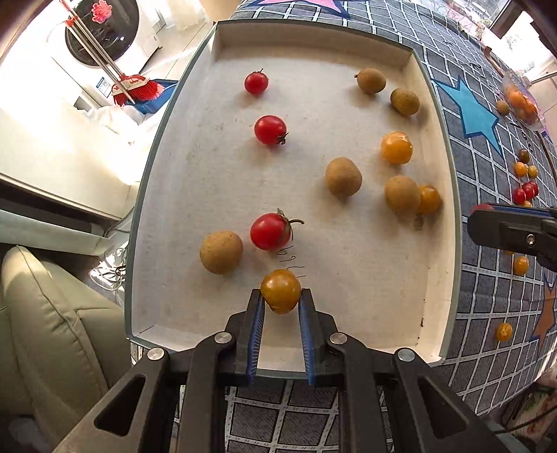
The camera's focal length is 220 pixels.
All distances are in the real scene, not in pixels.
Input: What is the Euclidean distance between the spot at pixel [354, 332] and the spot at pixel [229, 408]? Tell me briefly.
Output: Roughly 4.5 inches.
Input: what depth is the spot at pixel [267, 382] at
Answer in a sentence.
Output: The camera is 5.2 inches from the spot at pixel [267, 382].
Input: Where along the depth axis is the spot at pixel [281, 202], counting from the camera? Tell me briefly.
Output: 5.9 inches.
